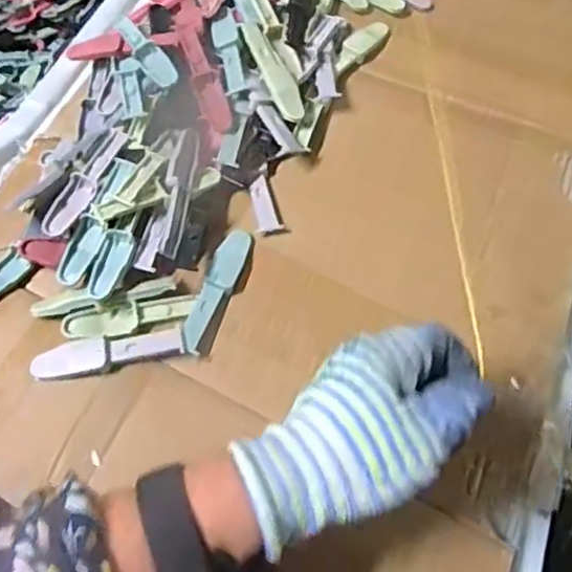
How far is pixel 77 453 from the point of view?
0.44 m

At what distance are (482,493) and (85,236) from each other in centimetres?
30.6

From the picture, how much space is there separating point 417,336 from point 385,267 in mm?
175

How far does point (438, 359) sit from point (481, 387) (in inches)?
0.93

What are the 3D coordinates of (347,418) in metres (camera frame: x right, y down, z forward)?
(0.026, 0.057, 0.330)

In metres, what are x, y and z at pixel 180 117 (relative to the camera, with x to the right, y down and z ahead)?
(-0.086, -0.138, 0.523)

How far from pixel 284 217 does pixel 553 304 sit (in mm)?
196

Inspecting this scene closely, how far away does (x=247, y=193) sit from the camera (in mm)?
530

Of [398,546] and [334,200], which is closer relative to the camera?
[398,546]

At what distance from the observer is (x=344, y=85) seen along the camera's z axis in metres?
0.59

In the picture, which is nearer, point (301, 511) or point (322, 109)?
point (301, 511)

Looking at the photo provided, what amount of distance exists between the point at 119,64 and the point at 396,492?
401 millimetres

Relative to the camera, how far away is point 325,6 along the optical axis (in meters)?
0.61

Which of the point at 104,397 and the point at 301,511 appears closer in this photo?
the point at 301,511

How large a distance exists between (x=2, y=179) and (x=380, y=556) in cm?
38.6

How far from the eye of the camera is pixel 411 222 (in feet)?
1.75

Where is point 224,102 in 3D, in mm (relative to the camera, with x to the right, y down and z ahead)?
(-50, -153, 533)

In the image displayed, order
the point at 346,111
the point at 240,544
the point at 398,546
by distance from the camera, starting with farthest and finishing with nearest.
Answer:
1. the point at 346,111
2. the point at 398,546
3. the point at 240,544

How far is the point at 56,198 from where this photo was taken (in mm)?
489

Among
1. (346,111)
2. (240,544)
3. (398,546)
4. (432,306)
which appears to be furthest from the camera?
(346,111)

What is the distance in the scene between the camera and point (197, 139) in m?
0.51

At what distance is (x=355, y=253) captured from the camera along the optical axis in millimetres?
526

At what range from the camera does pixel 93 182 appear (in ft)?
1.61
